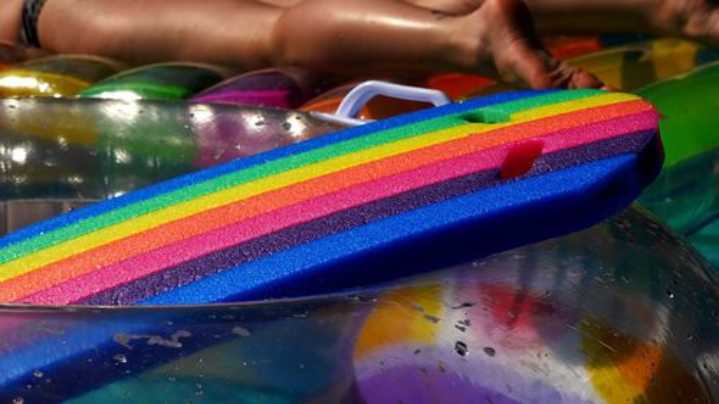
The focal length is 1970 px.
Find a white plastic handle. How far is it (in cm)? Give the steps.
Pixel: (380, 89)
Endpoints: (314, 112), (443, 92)
Apparent span = sqrt((443 - 314)^2 + (112 - 92)^2) = 131 px
True span ≈ 11.0 cm
Depth = focal length * true span / apparent span = 1970 * 11.0 / 131 = 165.4 cm
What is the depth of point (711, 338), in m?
1.268
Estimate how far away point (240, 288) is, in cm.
117.6
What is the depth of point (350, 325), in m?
1.145
